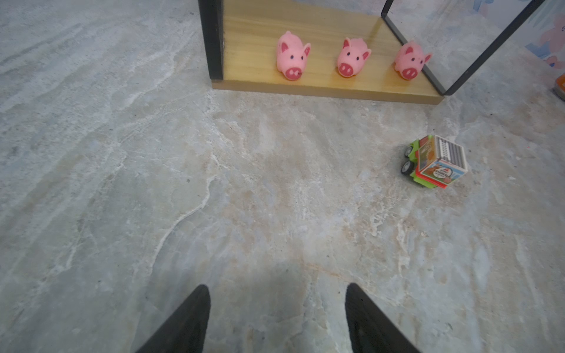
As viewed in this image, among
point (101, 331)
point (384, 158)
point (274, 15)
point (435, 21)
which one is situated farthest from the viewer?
point (435, 21)

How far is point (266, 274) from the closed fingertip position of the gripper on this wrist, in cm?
3.8

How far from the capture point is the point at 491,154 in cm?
23.3

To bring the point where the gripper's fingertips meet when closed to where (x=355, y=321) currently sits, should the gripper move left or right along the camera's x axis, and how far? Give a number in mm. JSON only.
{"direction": "right", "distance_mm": 33}

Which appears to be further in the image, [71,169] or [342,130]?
[342,130]

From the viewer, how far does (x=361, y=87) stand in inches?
9.15

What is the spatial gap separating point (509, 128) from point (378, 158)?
9.00 inches

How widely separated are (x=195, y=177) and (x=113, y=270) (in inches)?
2.83

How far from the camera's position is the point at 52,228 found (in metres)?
0.123

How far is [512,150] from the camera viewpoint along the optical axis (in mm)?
245

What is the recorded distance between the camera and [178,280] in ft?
0.397

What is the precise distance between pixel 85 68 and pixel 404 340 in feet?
0.973

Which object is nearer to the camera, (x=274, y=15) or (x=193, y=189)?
(x=193, y=189)

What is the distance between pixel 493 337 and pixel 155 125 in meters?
0.296

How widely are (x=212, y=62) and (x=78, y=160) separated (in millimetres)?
127

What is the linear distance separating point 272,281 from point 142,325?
0.244ft

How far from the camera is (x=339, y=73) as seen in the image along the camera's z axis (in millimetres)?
238

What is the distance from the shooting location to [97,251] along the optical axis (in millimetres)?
121

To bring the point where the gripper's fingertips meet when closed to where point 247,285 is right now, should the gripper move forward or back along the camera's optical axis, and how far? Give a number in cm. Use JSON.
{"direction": "forward", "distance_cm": 3.2}

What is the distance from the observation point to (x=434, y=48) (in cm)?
35.2

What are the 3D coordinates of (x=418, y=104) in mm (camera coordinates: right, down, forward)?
(182, -91, 256)

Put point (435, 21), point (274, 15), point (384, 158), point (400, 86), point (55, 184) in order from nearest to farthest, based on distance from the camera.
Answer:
point (55, 184) < point (384, 158) < point (400, 86) < point (274, 15) < point (435, 21)

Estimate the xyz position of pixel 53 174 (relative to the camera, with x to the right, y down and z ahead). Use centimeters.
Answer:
(-15.7, -0.4, 13.8)

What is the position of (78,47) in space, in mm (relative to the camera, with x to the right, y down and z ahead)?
(-204, -127, 202)

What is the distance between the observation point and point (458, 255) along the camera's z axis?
6.35 inches

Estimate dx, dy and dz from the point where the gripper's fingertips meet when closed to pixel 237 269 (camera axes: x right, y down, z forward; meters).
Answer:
(-0.026, 0.004, 0.035)

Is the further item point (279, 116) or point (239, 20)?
point (239, 20)
